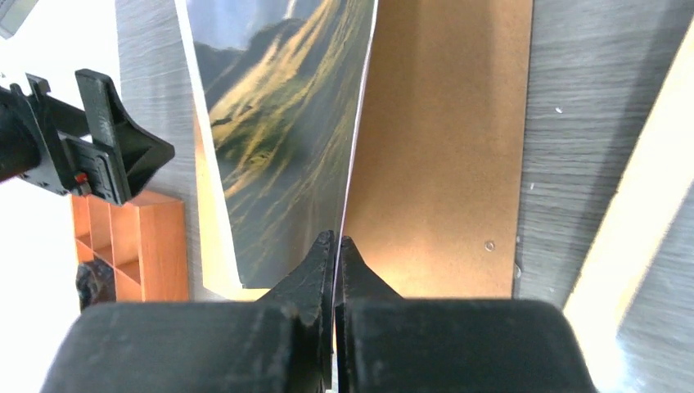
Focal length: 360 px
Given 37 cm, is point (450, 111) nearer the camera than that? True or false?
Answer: True
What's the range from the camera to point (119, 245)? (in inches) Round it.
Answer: 17 in
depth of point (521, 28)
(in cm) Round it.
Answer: 17 cm
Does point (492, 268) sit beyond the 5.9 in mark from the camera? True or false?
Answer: True
